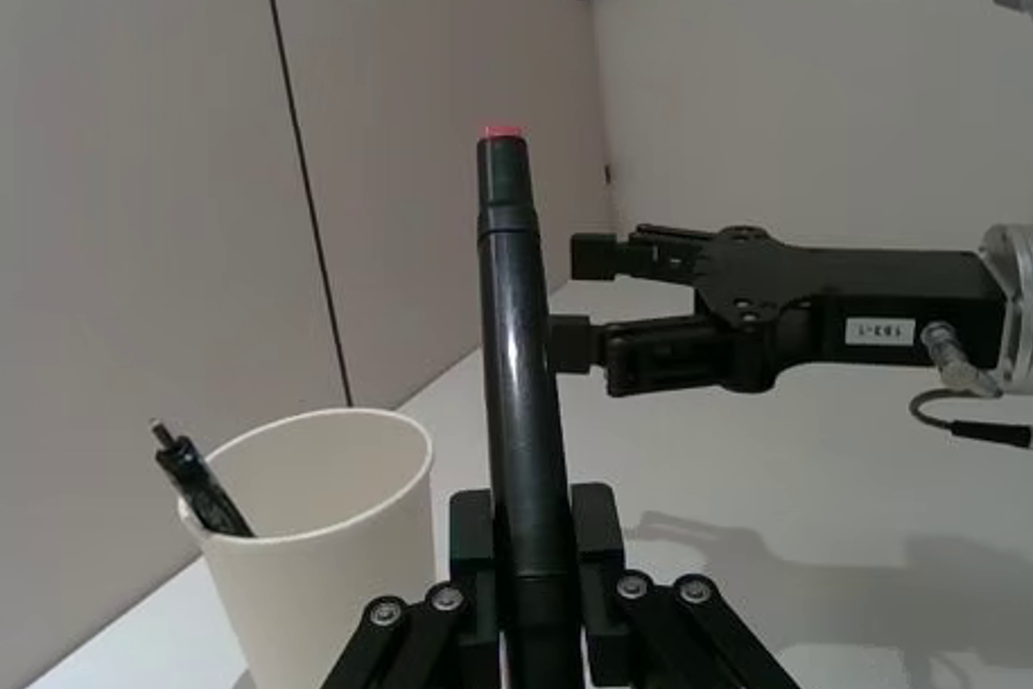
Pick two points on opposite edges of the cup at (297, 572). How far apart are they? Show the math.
Actual size: about 7.3 cm
Edges: (224, 604), (431, 514)
Apparent size = sqrt((431 - 224)^2 + (604 - 514)^2) = 226 px
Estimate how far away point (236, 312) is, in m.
0.49
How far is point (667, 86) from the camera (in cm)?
80.6
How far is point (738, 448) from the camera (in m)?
0.52
